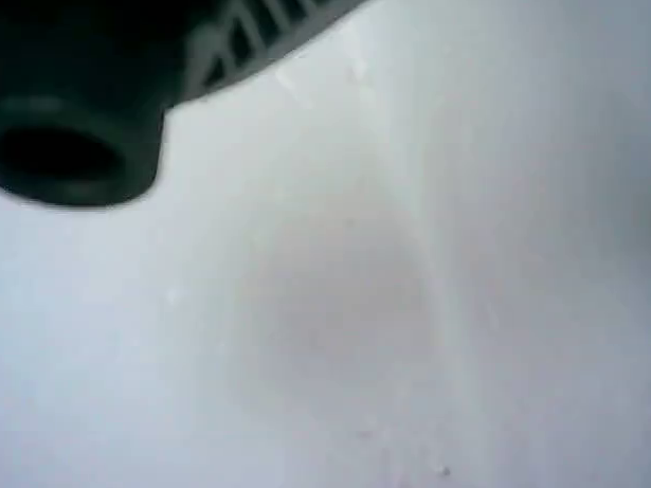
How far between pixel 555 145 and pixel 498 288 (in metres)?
0.073

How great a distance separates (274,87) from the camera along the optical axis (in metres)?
0.235

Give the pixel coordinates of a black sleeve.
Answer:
(73, 149)

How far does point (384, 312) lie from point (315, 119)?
0.101 meters

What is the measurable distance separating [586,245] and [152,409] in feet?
0.747

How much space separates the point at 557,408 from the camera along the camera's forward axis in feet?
0.772

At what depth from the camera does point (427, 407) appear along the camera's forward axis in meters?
0.238

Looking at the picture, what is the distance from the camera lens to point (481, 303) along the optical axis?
9.23 inches

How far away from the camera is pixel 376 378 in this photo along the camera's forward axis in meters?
0.239

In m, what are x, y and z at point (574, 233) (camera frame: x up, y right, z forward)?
(0.005, 0.118, 0.231)

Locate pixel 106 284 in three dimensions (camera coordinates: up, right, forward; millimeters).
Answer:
(-20, -111, 243)

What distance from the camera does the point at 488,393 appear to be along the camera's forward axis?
0.236m

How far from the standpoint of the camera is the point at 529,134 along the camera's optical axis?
23.0 centimetres

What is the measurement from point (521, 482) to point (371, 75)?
0.691 feet

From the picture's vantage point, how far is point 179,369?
9.57 inches
